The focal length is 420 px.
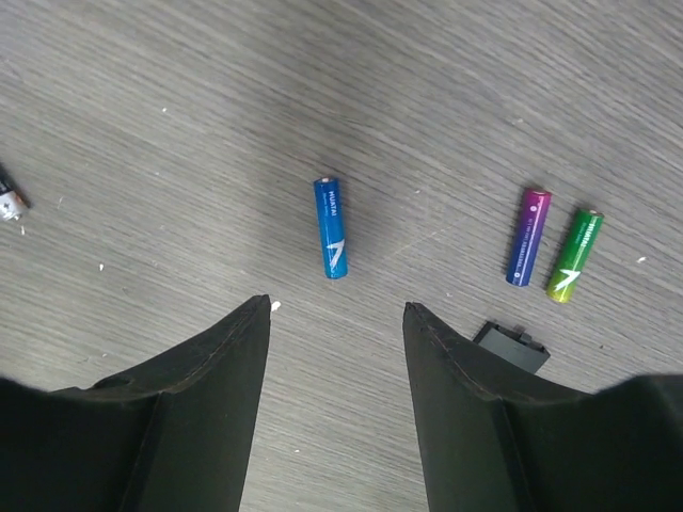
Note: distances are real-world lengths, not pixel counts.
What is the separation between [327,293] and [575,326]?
126mm

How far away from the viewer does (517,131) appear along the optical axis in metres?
0.168

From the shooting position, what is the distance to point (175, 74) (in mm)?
156

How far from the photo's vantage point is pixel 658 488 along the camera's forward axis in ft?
0.109

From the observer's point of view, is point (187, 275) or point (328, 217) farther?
point (187, 275)

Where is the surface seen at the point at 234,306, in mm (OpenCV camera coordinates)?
(-52, 24, 198)

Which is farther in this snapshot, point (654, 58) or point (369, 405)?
point (369, 405)

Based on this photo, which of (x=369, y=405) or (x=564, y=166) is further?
(x=369, y=405)

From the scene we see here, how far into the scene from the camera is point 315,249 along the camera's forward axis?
0.187m

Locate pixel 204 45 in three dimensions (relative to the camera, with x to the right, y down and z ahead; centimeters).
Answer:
(-5.1, -7.7, 15.2)

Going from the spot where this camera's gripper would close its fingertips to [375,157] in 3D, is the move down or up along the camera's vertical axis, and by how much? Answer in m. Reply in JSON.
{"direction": "up", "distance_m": 0.058}

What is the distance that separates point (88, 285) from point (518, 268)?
0.195m

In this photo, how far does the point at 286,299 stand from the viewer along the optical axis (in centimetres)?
19.7

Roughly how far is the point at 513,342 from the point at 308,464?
13.6 cm

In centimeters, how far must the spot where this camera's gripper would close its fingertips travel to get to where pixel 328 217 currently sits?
4.0

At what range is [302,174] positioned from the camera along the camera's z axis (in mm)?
173

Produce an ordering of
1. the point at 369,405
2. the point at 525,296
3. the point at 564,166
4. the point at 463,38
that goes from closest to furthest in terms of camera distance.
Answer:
the point at 463,38
the point at 564,166
the point at 525,296
the point at 369,405

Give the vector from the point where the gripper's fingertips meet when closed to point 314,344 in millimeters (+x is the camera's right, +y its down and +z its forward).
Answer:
(-12, 26, 59)

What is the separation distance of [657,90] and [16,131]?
253 mm

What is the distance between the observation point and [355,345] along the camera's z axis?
20.9 cm

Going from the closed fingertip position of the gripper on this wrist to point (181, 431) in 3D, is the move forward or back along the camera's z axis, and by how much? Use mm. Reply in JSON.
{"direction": "back", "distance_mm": 83}

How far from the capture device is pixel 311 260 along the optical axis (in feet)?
0.621

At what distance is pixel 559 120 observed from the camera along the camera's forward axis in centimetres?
16.7

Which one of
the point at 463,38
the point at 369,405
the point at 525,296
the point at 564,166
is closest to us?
the point at 463,38

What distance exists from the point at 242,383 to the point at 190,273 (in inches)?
3.88

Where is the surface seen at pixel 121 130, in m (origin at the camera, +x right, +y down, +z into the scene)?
(-0.088, -0.049, 0.164)

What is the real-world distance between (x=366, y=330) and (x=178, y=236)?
98 millimetres
